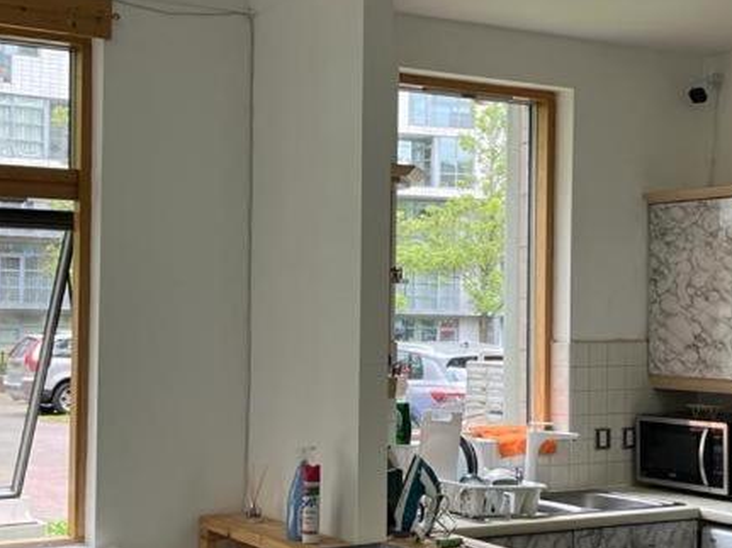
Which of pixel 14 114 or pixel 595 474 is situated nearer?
pixel 14 114

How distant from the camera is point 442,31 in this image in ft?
15.8

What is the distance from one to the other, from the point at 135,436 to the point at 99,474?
171mm

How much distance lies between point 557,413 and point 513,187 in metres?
0.94

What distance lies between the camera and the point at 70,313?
13.8 ft

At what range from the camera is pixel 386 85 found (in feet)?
12.4

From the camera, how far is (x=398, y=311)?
4.84 metres

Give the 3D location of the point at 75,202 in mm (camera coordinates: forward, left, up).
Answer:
(4175, 977, 239)

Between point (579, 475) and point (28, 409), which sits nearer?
point (28, 409)

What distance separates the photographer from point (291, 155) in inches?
163

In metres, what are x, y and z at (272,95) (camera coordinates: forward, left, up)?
(4.27, 0.32, 0.61)

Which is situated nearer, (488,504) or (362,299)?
(362,299)

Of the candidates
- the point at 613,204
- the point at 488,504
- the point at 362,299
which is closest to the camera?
the point at 362,299

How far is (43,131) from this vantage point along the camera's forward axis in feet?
13.6

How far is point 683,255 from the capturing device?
513 cm

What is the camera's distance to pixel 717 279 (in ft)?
16.3

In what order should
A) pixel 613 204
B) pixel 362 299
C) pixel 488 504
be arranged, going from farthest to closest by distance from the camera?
pixel 613 204 → pixel 488 504 → pixel 362 299

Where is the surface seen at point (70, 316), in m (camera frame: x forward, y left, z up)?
(4.20, 1.00, -0.14)

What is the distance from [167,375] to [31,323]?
19.1 inches

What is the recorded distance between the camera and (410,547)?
372 centimetres

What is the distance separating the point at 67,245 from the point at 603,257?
2208 millimetres

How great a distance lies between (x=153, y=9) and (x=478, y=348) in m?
1.86

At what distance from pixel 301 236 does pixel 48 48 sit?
3.51 ft
